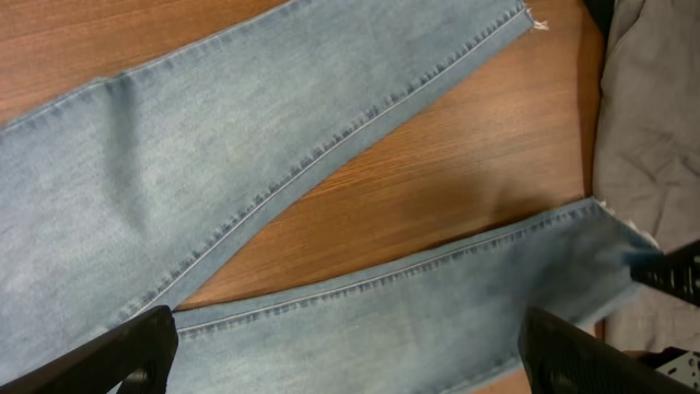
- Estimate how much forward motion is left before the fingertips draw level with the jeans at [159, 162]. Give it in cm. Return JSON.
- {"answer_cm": 24.6}
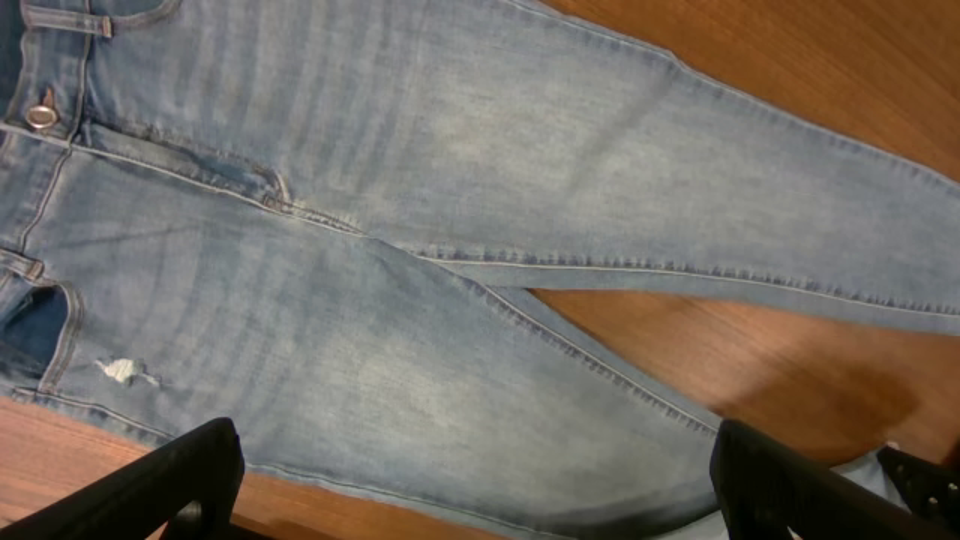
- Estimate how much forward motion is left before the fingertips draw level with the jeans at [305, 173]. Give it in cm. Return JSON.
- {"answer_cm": 29.3}
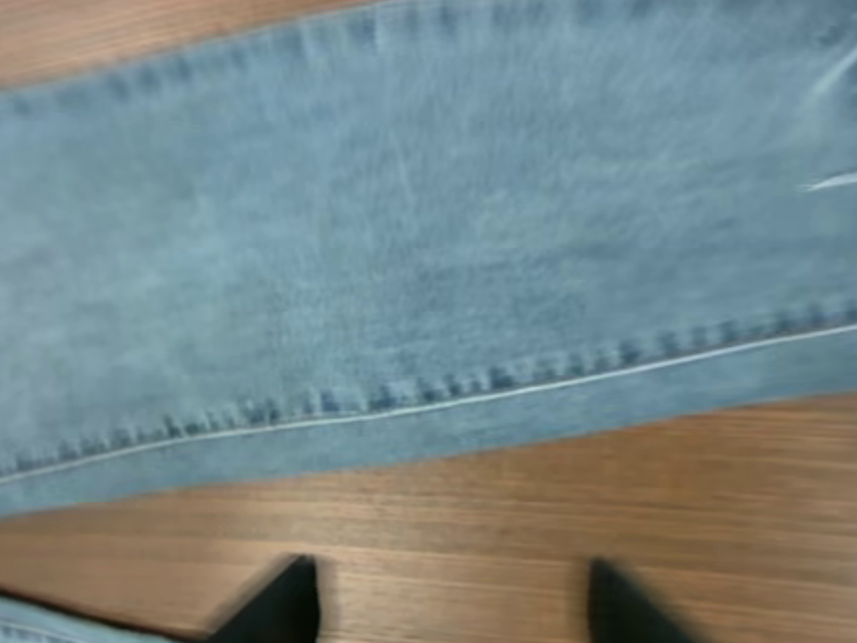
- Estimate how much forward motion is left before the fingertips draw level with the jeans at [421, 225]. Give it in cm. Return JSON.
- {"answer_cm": 15.9}
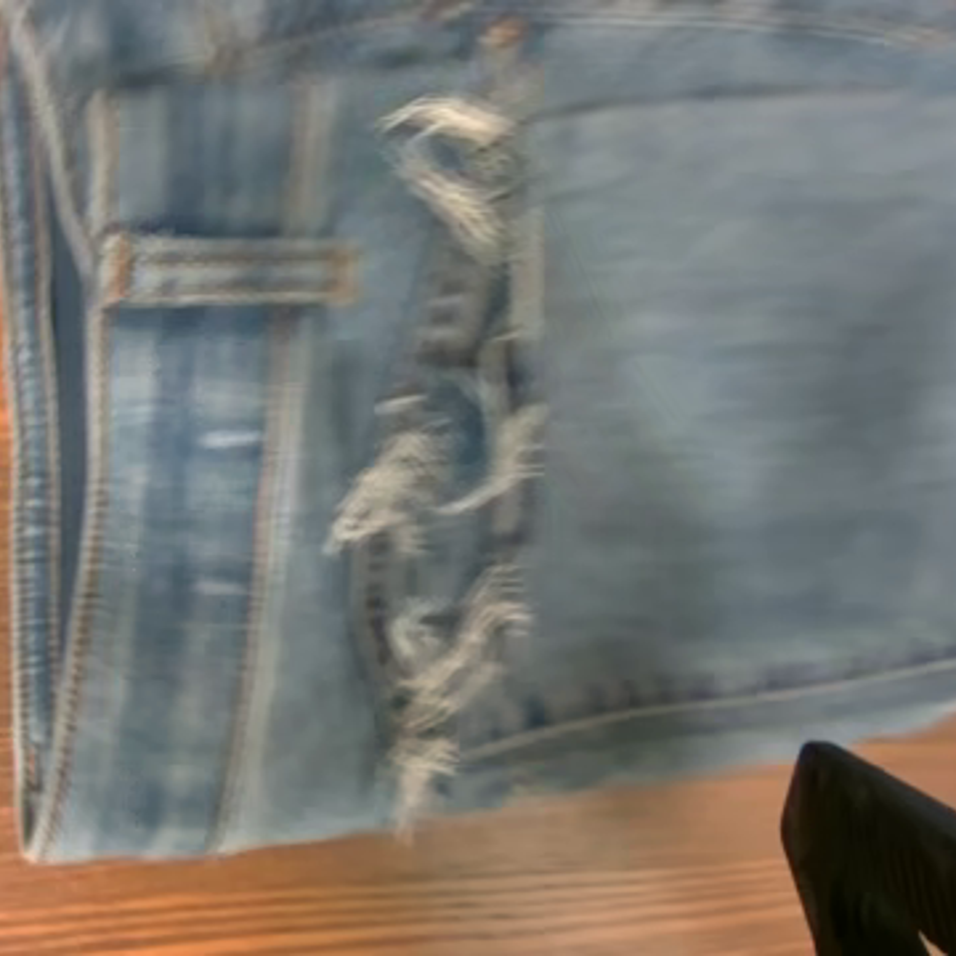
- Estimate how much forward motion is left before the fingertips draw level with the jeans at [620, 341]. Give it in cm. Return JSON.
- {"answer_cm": 15.7}
